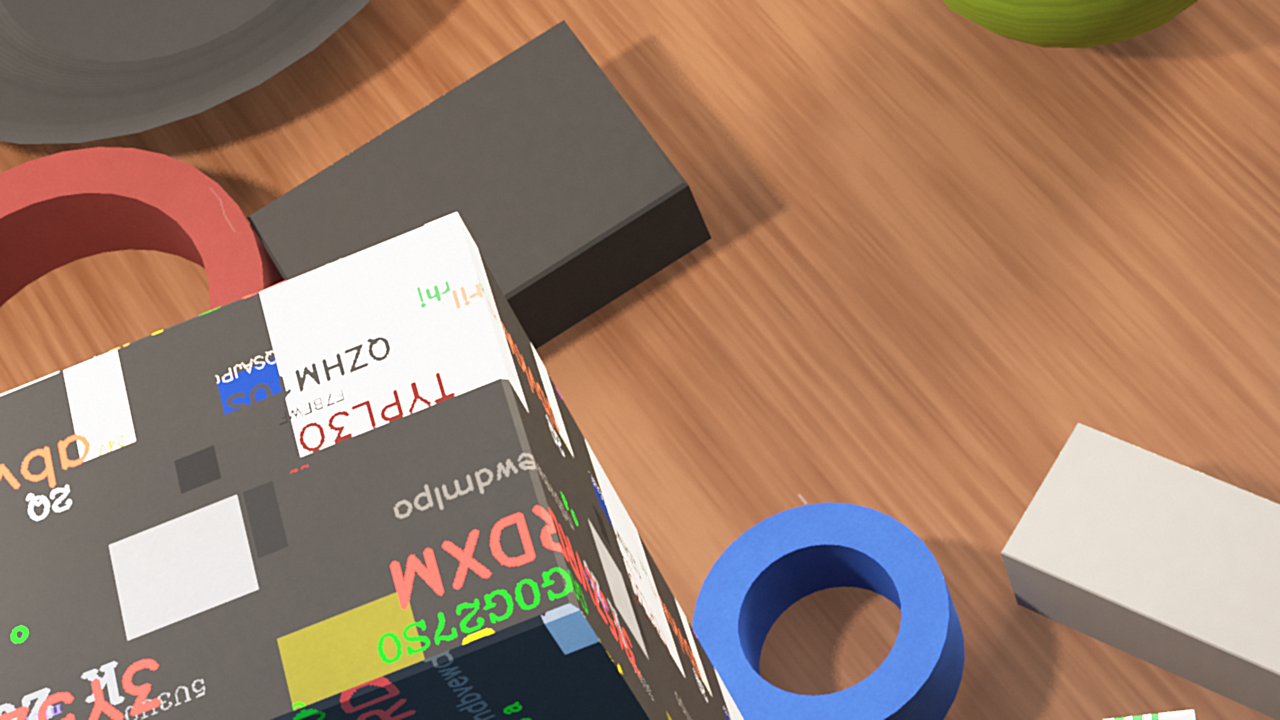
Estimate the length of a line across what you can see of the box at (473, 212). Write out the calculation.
Real size ≈ 6.1 cm
Endpoints: (412, 114), (552, 338)
Size in the image = √((552 − 412)² + (338 − 114)²) = 264 px
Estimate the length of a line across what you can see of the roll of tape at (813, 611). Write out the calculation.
Real size ≈ 5.1 cm
Endpoints: (694, 611), (955, 611)
Size in the image = 955 − 694 = 261 px
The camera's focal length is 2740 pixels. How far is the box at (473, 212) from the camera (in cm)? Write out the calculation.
Depth = focal length × real size / size in the image = 2740 × 6.1 / 264 = 63.3 cm
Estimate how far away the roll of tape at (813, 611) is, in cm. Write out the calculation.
Depth = focal length × real size / size in the image = 2740 × 5.1 / 261 = 53.5 cm
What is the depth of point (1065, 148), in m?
0.59
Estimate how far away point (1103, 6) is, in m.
0.56
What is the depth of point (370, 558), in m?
0.31
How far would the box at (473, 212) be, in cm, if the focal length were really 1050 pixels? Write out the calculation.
Depth = focal length × real size / size in the image = 1050 × 6.1 / 264 = 24.3 cm
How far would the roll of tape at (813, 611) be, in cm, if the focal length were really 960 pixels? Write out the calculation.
Depth = focal length × real size / size in the image = 960 × 5.1 / 261 = 18.8 cm
